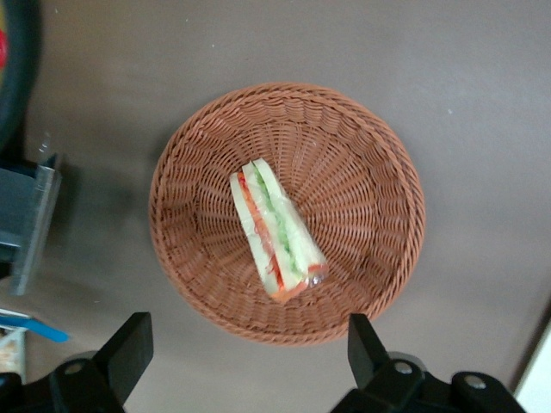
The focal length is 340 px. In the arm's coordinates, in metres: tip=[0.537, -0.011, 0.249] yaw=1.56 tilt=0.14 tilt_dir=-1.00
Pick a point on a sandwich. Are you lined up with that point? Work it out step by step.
Sandwich: pixel (291, 264)
Where the gripper would land: (283, 227)
Offset right in the picture ≈ 0.009 m
Offset up in the picture ≈ -0.027 m
Picture right, in the arm's axes = (cos(yaw), sin(yaw)) = (cos(1.56), sin(1.56)) = (0.011, 1.000)
Picture up, in the arm's axes = (-sin(yaw), cos(yaw)) = (-1.000, 0.011)
Move = offset right * picture right + offset up * picture up = 0.009 * (0.011, 1.000) + (-0.027) * (-1.000, 0.011) = (0.027, 0.009) m
Target = tip + move = (0.537, -0.011) + (0.027, 0.009) = (0.564, -0.002) m
Distance to move = sqrt(0.027^2 + 0.009^2) = 0.028 m
Lined up (within 0.02 m)? 0.028 >= 0.02, so no
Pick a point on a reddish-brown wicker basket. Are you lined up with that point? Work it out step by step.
Reddish-brown wicker basket: pixel (339, 161)
Where the gripper would land: (283, 227)
Offset right in the picture ≈ 0.054 m
Offset up in the picture ≈ 0.054 m
Picture right, in the arm's axes = (cos(yaw), sin(yaw)) = (cos(1.56), sin(1.56)) = (0.011, 1.000)
Picture up, in the arm's axes = (-sin(yaw), cos(yaw)) = (-1.000, 0.011)
Move = offset right * picture right + offset up * picture up = 0.054 * (0.011, 1.000) + 0.054 * (-1.000, 0.011) = (-0.053, 0.055) m
Target = tip + move = (0.537, -0.011) + (-0.053, 0.055) = (0.484, 0.044) m
Distance to move = sqrt((-0.053)^2 + 0.055^2) = 0.076 m
Lined up (within 0.02 m)? 0.076 >= 0.02, so no
